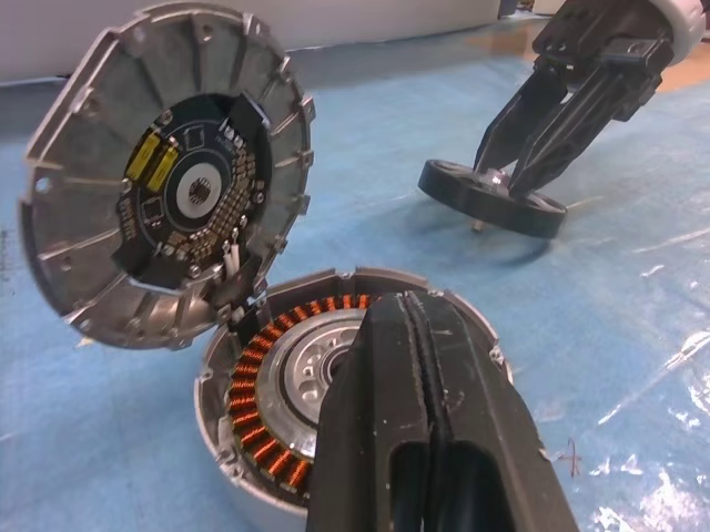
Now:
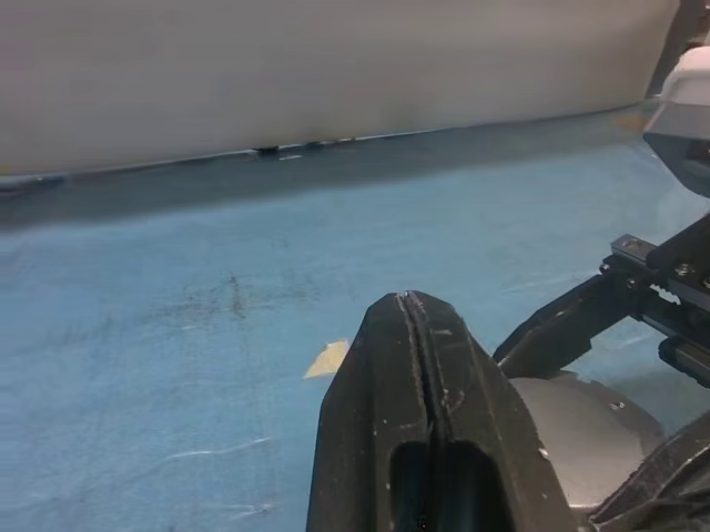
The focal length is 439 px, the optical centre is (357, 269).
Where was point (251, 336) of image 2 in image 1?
[13, 302]
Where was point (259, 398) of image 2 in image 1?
[7, 383]
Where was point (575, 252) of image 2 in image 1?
[421, 166]
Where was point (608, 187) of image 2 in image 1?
[459, 102]
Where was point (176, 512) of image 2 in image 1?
out of view
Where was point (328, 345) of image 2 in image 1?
hidden
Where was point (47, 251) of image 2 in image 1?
out of view
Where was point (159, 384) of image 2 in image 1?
out of view
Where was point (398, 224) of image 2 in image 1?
hidden
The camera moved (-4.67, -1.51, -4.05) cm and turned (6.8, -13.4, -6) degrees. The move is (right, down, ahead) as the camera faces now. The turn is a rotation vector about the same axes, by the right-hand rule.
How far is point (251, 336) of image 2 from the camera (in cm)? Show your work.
Match in image 1: (13, 302)
Lens distortion: too large to triangulate
Depth ~ 27.3 cm
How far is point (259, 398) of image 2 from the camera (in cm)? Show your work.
Match in image 1: (7, 383)
Lens distortion: too large to triangulate
Depth ~ 22.8 cm
